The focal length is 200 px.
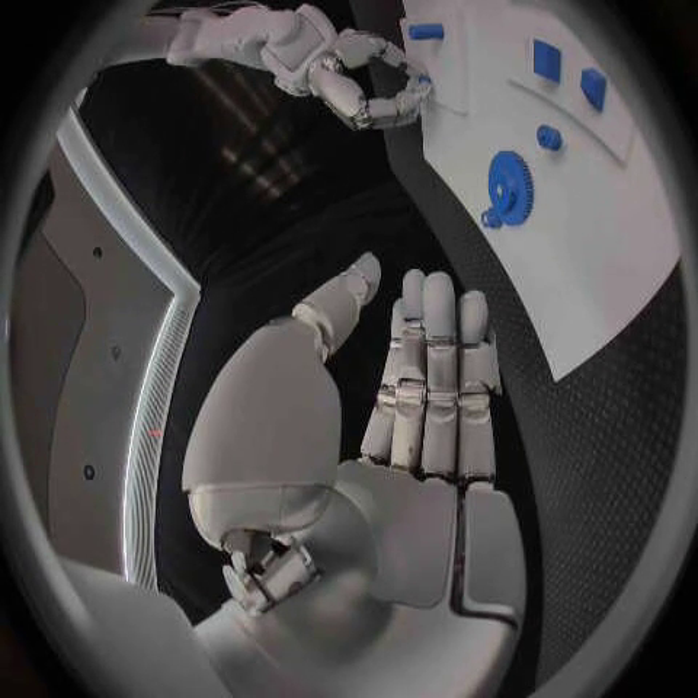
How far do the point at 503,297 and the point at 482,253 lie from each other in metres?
0.067

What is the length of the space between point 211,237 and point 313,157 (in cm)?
101.3

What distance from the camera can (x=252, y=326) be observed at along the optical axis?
105.7 centimetres

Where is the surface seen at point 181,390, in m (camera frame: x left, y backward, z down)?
(1.364, -1.206, 0.270)

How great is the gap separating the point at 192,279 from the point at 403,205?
6.424ft

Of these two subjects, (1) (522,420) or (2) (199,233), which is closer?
(1) (522,420)

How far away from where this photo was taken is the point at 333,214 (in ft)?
3.798

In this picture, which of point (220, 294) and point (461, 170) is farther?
point (220, 294)

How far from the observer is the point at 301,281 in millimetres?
1029

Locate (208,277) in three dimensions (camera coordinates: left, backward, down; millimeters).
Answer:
(1433, -1615, -574)

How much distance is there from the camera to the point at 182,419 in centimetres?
108.7

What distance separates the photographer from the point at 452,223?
31.9cm

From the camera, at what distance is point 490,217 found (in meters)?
0.169

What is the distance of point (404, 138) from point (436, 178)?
6.72 inches

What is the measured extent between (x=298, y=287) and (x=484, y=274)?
0.925 meters

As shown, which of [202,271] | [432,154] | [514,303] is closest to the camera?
[514,303]

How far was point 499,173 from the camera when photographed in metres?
0.129

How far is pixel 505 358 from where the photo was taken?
0.825ft

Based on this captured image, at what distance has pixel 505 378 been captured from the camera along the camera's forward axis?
263 millimetres

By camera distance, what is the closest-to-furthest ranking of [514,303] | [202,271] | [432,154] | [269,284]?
[514,303]
[432,154]
[269,284]
[202,271]

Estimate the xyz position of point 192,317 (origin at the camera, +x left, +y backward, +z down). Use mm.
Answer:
(1538, -1526, -238)

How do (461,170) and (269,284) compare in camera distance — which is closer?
(461,170)

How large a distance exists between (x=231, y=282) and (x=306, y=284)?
843mm
